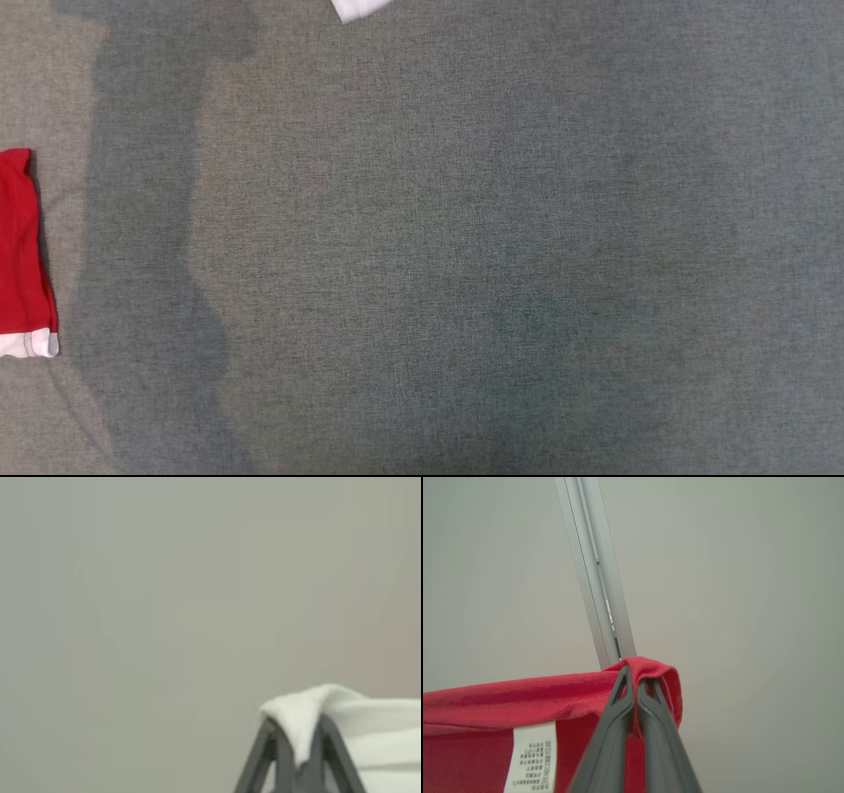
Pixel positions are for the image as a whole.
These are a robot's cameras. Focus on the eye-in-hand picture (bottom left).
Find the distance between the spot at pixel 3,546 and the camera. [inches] 13.0 in.
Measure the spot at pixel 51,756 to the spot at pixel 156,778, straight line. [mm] 67 mm.
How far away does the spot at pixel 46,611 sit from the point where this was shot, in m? 0.337 m.
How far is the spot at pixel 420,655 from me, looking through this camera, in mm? 350 mm.
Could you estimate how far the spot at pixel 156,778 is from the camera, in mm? 356 mm.
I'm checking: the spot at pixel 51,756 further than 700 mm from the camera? No.
